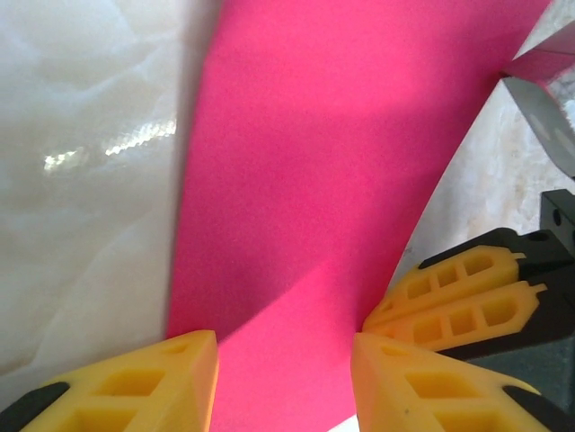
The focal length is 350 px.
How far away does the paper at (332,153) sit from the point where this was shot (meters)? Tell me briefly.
Maybe 0.115 meters.
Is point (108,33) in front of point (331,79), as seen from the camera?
Yes
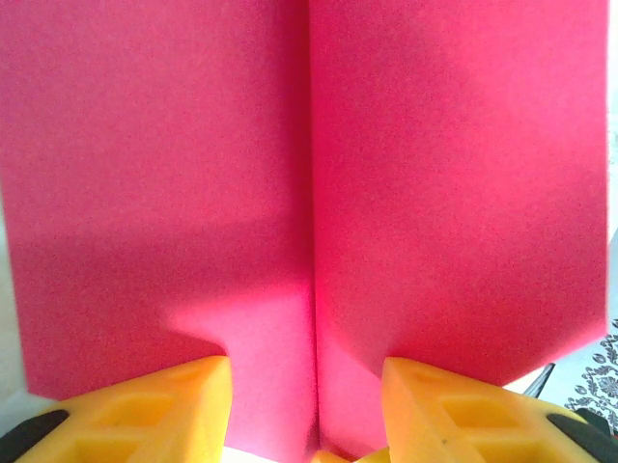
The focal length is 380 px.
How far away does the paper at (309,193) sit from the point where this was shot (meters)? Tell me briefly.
Maybe 0.093 meters.
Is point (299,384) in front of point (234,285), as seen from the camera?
No
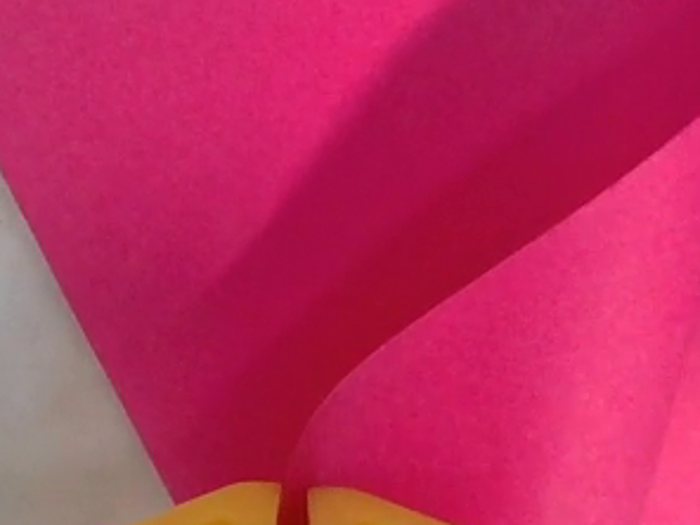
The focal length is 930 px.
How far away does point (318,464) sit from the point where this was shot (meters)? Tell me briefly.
Maybe 0.115 meters.
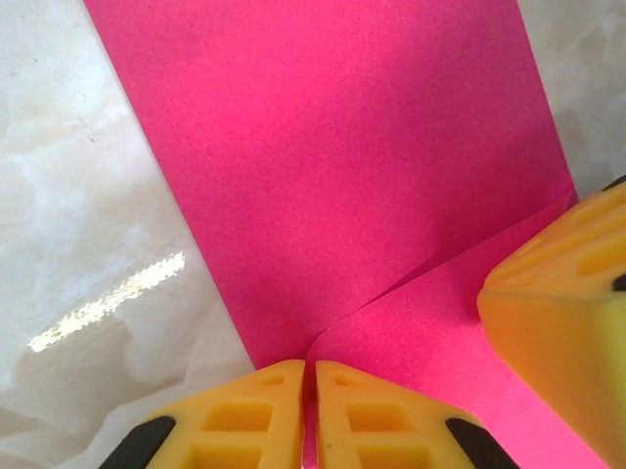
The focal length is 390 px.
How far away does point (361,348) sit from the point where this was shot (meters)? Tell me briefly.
Maybe 0.095 meters.
